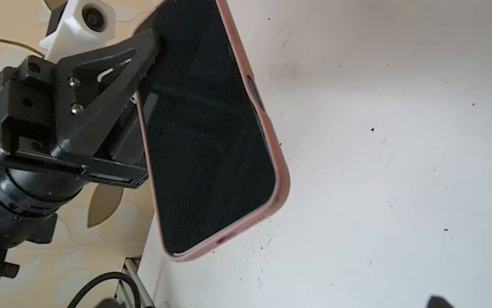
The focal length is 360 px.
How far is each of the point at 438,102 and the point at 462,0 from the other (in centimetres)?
8.5

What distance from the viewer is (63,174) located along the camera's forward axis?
0.244 m

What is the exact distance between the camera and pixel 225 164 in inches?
6.71

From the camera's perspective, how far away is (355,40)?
14.77 inches

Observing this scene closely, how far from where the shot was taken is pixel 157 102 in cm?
21.4

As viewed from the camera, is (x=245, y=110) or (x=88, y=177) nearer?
(x=245, y=110)

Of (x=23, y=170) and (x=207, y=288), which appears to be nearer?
(x=23, y=170)

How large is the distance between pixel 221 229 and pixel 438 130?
204 millimetres

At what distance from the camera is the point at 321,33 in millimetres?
427

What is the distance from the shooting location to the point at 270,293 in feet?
1.337

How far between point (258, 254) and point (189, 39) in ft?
0.970

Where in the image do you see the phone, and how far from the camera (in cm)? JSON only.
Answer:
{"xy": [211, 112], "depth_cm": 18.3}

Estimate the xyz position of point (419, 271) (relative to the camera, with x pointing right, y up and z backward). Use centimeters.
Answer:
(13.0, -8.1, -27.0)

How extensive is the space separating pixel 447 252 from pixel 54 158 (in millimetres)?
270

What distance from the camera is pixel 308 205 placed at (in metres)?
0.384

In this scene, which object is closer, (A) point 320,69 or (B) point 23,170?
(B) point 23,170

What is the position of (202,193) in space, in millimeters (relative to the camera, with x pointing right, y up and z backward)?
(-20, -17, -176)

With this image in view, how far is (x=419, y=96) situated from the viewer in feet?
0.970
